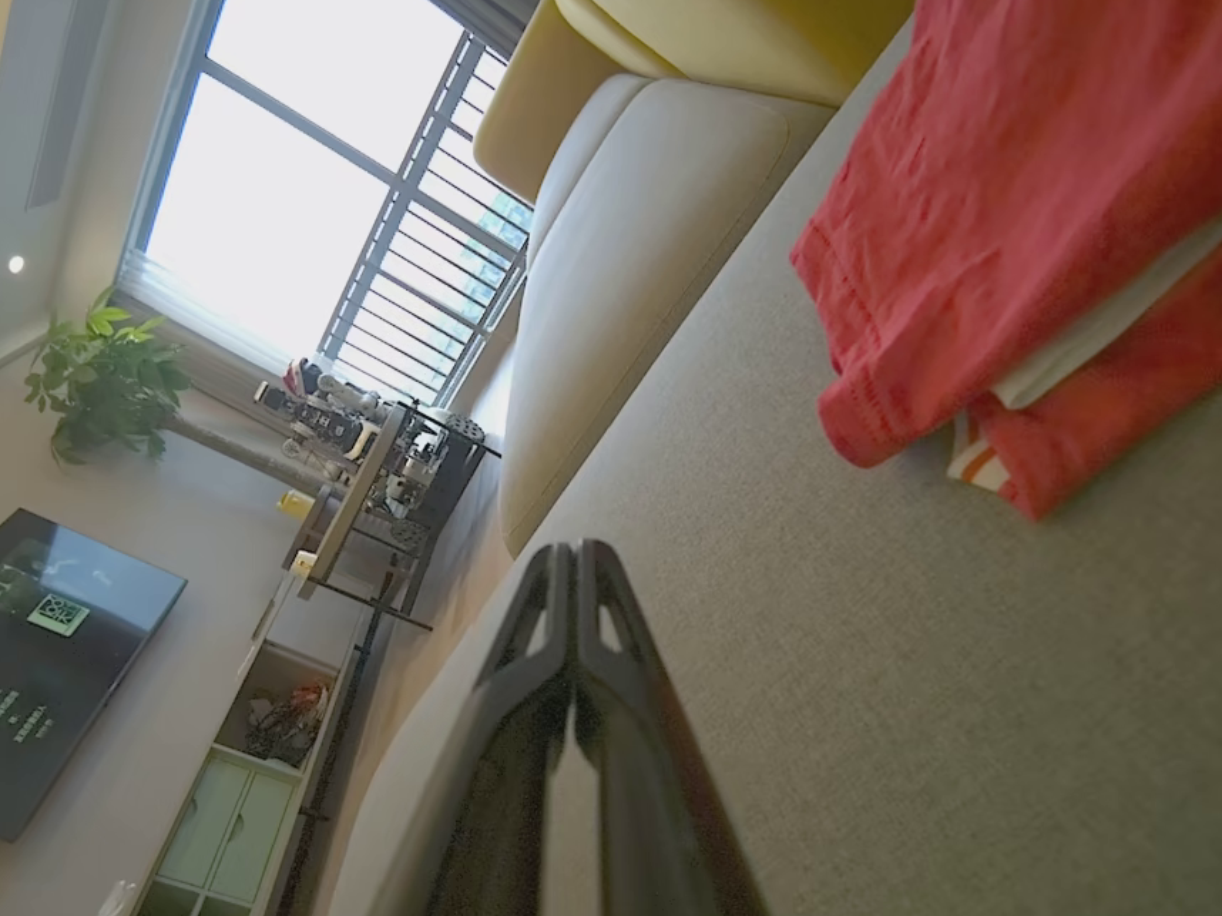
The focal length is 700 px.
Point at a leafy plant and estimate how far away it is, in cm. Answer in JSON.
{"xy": [104, 379], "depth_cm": 329.1}
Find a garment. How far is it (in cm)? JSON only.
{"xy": [1130, 63], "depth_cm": 14.7}
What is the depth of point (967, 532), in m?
0.184
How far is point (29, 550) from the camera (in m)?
2.773
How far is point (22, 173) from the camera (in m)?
3.129
